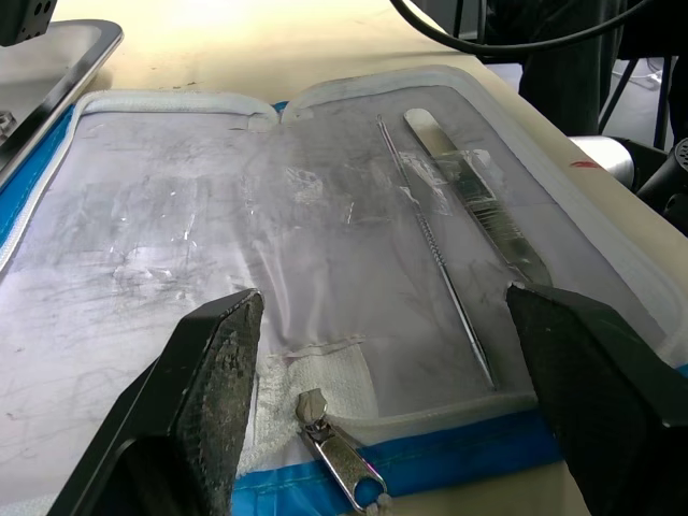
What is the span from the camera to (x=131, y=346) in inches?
3.94

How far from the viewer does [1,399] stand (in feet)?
0.294

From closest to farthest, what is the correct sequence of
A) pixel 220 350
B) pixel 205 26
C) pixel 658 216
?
1. pixel 220 350
2. pixel 658 216
3. pixel 205 26

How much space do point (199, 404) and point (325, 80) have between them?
0.191m

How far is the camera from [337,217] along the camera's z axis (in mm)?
130

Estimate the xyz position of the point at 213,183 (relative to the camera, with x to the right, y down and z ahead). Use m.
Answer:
(-0.045, -0.025, 0.146)

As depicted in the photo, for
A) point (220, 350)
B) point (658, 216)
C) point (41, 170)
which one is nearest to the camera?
point (220, 350)

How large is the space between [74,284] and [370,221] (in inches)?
3.30

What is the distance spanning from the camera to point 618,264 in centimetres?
10.9

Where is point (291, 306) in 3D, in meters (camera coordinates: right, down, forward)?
(-0.013, 0.013, 0.108)

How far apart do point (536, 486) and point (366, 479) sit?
32 millimetres

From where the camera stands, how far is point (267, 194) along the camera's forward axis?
0.461ft

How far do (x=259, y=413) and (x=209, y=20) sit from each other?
1.029 ft

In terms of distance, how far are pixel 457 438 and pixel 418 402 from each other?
0.033ft

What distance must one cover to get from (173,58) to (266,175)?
0.167 metres

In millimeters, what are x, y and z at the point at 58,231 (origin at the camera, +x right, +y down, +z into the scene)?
(-86, -7, 126)

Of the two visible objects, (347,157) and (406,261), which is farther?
(347,157)

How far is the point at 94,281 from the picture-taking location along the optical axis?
0.373ft

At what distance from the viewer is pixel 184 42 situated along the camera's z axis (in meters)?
0.280

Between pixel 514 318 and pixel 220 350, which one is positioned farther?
pixel 514 318

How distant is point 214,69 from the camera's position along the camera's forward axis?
241 millimetres

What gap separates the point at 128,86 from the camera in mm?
230

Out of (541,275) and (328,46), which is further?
(328,46)
